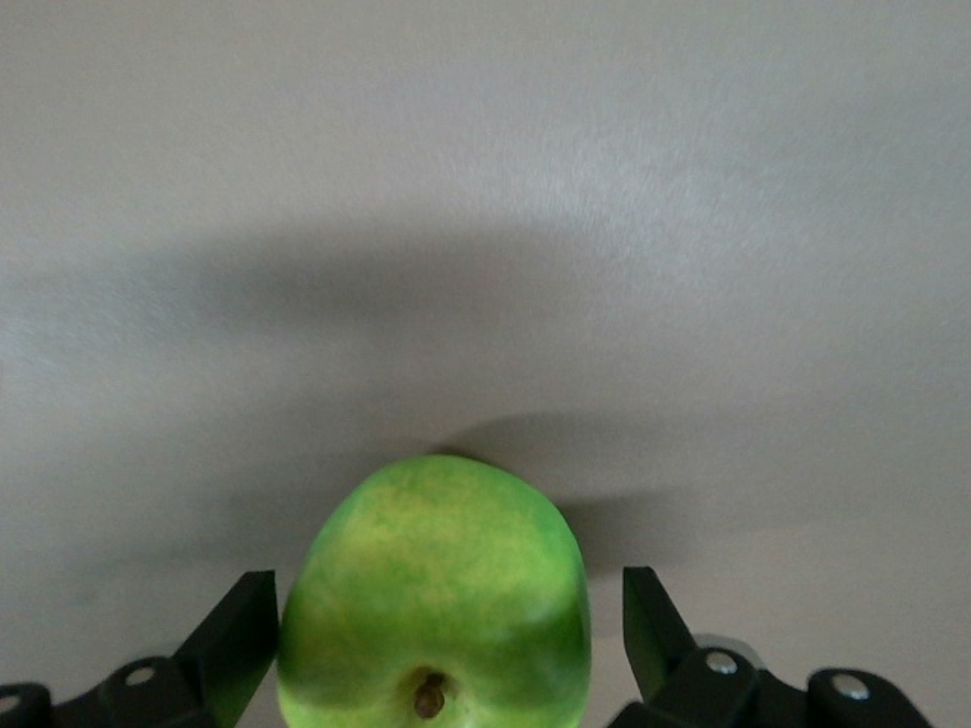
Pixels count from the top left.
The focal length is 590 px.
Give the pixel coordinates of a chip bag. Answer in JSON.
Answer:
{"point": null}
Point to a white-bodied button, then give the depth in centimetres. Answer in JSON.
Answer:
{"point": null, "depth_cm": null}
